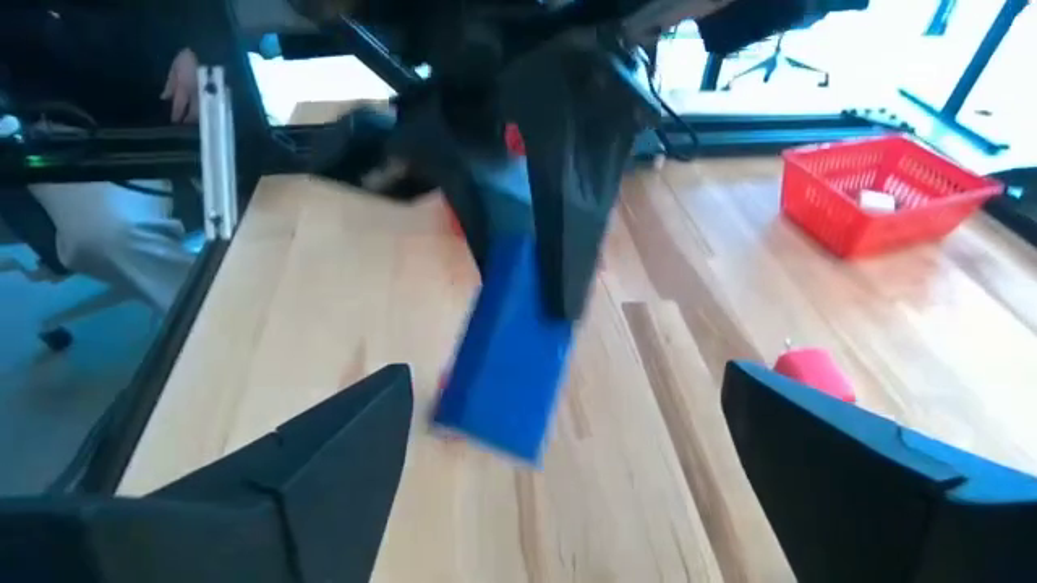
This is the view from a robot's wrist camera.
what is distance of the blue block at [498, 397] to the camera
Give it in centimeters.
14.5

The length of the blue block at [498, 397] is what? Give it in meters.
0.049

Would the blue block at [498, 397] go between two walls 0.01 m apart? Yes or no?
No.

